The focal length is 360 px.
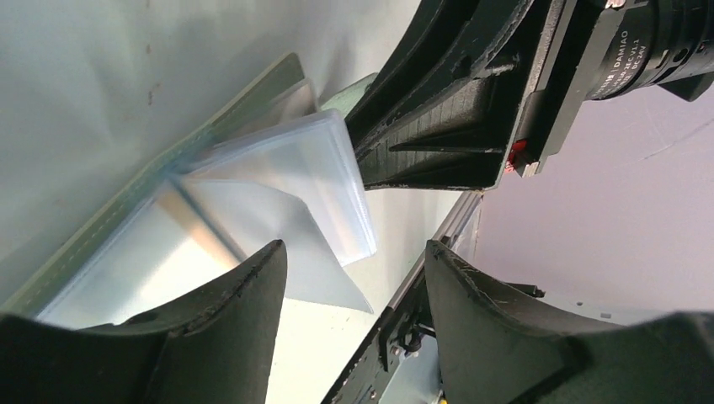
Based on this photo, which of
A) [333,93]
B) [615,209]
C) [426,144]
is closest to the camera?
[426,144]

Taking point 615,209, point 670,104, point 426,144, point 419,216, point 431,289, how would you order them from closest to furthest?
point 431,289 → point 426,144 → point 419,216 → point 670,104 → point 615,209

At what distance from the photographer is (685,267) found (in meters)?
0.579

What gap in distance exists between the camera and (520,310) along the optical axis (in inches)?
2.96

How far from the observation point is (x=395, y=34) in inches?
10.43

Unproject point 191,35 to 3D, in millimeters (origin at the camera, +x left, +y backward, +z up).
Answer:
(63, -135, 63)

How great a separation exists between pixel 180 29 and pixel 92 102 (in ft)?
0.134

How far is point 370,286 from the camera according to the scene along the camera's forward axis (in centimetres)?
34.3

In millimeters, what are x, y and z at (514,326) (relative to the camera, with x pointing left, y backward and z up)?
(-27, -63, -22)

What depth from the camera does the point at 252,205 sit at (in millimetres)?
149

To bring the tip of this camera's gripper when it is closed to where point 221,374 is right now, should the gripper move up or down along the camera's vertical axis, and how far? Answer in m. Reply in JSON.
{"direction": "down", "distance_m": 0.019}

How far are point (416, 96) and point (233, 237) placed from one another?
102 millimetres

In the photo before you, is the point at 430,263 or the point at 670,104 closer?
the point at 430,263

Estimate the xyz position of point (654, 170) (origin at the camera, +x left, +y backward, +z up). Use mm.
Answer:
(-439, -531, 49)

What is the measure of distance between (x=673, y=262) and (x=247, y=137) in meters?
0.722

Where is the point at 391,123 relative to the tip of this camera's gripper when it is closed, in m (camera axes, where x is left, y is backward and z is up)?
(-0.015, -0.003, 0.051)

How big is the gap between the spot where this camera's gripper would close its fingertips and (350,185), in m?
0.025

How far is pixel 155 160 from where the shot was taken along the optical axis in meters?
0.134

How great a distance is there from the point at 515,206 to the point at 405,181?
581 mm

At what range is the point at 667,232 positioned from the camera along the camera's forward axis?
1.859ft

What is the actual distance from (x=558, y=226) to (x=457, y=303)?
2.164ft

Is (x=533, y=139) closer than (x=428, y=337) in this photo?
Yes

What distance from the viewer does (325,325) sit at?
11.29 inches

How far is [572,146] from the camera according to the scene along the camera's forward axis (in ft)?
1.882

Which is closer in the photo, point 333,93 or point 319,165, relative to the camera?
point 319,165

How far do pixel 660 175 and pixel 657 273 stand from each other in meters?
0.190

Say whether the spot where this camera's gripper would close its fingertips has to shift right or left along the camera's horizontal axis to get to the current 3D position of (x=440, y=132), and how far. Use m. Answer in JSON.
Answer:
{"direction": "right", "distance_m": 0.038}
